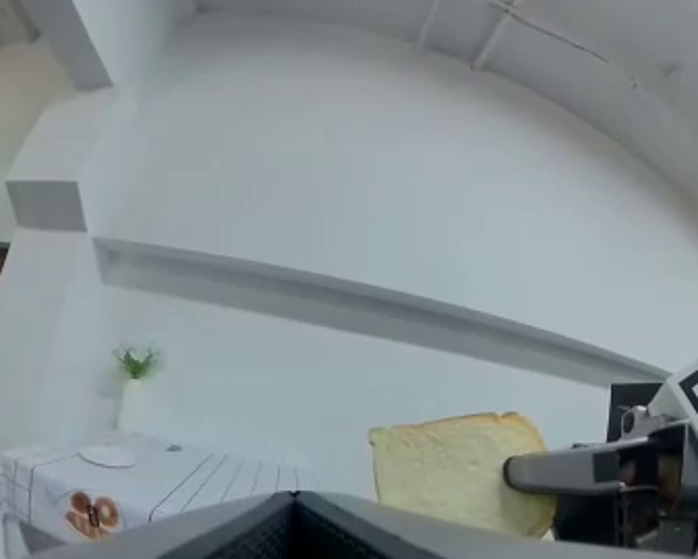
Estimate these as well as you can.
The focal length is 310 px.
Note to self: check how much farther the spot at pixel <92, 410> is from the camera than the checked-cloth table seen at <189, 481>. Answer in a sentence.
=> The camera's distance to the spot at pixel <92, 410> is greater than its distance to the checked-cloth table seen at <189, 481> by 29.4 cm.
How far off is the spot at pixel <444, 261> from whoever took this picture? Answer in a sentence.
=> The spot at pixel <444, 261> appears at a camera distance of 128.4 cm.
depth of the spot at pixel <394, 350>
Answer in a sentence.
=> The spot at pixel <394, 350> has a depth from the camera of 126.7 cm.
